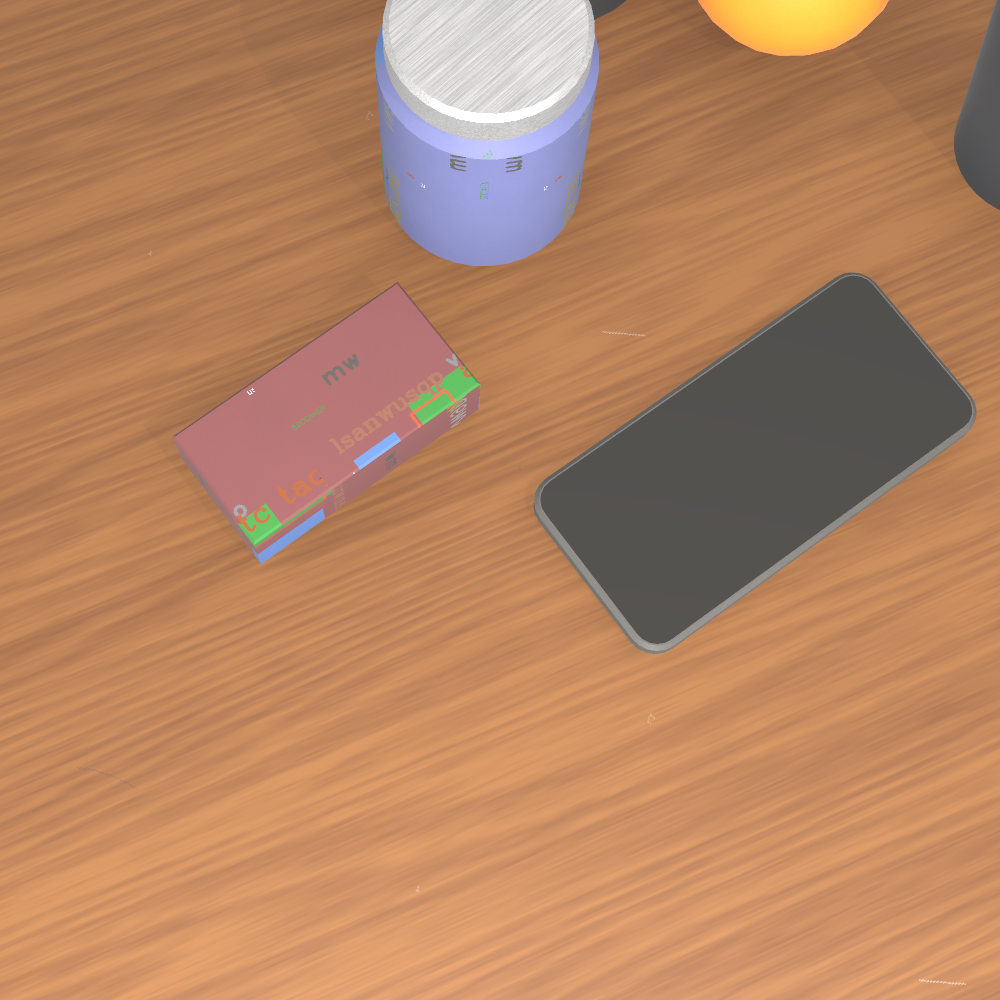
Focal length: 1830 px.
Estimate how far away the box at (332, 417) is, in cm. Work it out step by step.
True span ≈ 9.3 cm
Edges: (214, 501), (442, 339)
Span in pixels = √((442 − 214)² + (501 − 339)²) = 280 px
Depth = focal length × true span ÷ span in pixels = 1830 × 9.3 ÷ 280 = 60.8 cm
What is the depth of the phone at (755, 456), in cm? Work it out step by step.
True span ≈ 14.7 cm
Edges: (584, 581), (920, 337)
Span in pixels = √((920 − 584)² + (581 − 337)²) = 415 px
Depth = focal length × true span ÷ span in pixels = 1830 × 14.7 ÷ 415 = 64.8 cm
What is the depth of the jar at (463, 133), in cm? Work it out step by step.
True span ≈ 6.7 cm
Edges: (380, 133), (588, 133)
Span in pixels = 588 − 380 = 208 px
Depth = focal length × true span ÷ span in pixels = 1830 × 6.7 ÷ 208 = 58.9 cm
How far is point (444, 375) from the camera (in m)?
0.610
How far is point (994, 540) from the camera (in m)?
0.626
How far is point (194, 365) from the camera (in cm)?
63.6
